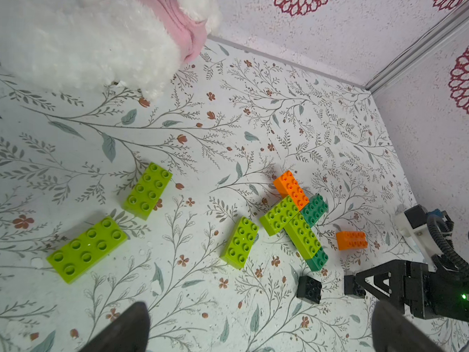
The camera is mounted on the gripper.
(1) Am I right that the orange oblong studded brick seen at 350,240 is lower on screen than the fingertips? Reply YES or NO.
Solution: NO.
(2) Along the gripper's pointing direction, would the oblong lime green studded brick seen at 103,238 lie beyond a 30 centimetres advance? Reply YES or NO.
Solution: NO
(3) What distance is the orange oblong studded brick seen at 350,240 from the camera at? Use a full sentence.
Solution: From the viewpoint of this photo, the orange oblong studded brick seen at 350,240 is 45.9 centimetres away.
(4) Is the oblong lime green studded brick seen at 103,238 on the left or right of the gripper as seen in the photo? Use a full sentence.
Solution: Compared with the jaws, the oblong lime green studded brick seen at 103,238 is off to the left.
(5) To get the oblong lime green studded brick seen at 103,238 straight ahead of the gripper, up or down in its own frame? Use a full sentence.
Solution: In the gripper's own frame, pointing straight at the oblong lime green studded brick seen at 103,238 requires the gripper to move down.
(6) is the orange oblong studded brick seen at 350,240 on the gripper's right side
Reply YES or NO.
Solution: YES
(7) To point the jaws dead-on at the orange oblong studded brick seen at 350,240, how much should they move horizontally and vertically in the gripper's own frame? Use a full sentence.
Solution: The in-plane displacement from the gripper axis to the orange oblong studded brick seen at 350,240 amounts to 17.1 centimetres to the right and 21.7 centimetres down.
